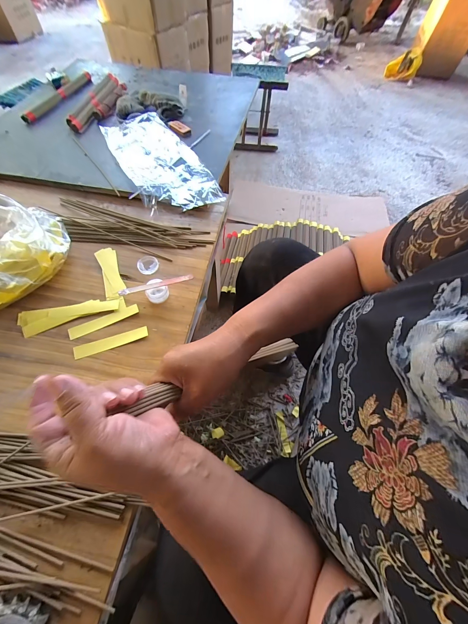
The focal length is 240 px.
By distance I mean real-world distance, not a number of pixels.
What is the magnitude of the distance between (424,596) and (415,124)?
2.171 m

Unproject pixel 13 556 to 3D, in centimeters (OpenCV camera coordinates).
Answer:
(-23.1, 25.4, 24.3)

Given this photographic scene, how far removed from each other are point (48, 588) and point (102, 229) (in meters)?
0.515

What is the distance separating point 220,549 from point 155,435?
98 mm

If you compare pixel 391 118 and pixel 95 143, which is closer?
pixel 95 143

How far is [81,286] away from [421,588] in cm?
50.3

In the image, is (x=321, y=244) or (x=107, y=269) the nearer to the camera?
(x=107, y=269)

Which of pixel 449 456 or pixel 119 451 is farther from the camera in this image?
pixel 119 451

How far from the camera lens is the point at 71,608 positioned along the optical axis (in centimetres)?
23.0

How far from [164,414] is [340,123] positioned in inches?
78.10

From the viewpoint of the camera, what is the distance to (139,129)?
60.7cm

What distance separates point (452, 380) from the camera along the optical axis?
0.132 metres

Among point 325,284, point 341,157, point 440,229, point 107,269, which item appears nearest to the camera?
point 440,229

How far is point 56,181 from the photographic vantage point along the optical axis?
54.3 cm

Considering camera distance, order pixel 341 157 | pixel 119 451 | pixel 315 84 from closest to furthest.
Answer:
1. pixel 119 451
2. pixel 341 157
3. pixel 315 84

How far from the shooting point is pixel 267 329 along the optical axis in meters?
0.247

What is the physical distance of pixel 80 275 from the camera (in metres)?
0.434

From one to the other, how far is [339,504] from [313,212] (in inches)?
46.52

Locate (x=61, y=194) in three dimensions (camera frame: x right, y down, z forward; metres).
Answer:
(-0.393, -0.265, 0.537)

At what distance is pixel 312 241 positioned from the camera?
2.973 feet

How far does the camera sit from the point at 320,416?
0.228 metres

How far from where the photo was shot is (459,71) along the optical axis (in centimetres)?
182.7

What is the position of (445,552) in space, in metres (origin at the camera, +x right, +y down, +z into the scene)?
(0.096, 0.110, 0.116)
